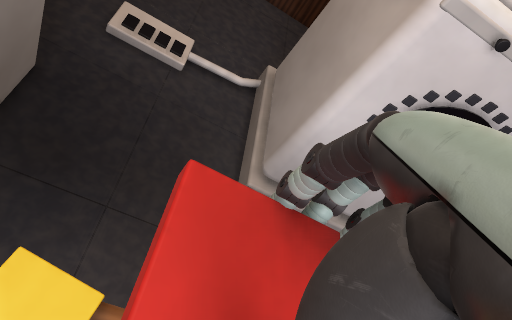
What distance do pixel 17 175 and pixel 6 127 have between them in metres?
0.186

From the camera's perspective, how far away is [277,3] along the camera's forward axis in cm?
274.5

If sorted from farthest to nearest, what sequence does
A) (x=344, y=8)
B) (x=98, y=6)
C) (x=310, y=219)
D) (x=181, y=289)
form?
(x=98, y=6)
(x=344, y=8)
(x=310, y=219)
(x=181, y=289)

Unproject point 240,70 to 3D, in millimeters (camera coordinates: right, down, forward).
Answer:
(-86, -498, 2111)

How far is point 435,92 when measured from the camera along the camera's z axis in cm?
114.6

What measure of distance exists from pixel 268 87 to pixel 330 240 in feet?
5.923

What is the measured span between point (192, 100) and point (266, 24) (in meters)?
1.060

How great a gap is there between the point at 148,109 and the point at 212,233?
1541 mm

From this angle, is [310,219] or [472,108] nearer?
[310,219]

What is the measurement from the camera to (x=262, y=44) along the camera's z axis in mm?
2383

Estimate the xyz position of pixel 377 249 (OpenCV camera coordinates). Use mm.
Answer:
(24, 17, 74)

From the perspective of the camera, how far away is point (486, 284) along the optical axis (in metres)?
0.056

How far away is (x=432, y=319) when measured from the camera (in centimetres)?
6.8

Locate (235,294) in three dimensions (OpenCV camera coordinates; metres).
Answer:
(-0.008, 0.052, 0.148)

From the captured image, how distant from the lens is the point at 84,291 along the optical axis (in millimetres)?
347

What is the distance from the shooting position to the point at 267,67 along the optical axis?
2065 millimetres

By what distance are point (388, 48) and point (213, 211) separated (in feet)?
3.455

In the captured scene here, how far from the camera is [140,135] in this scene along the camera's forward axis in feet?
4.985

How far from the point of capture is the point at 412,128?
0.321ft

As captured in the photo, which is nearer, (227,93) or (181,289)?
(181,289)

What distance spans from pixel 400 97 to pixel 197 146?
2.801 feet

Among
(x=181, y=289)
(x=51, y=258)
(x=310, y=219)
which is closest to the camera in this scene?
(x=181, y=289)

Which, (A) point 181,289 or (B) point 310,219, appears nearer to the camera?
(A) point 181,289
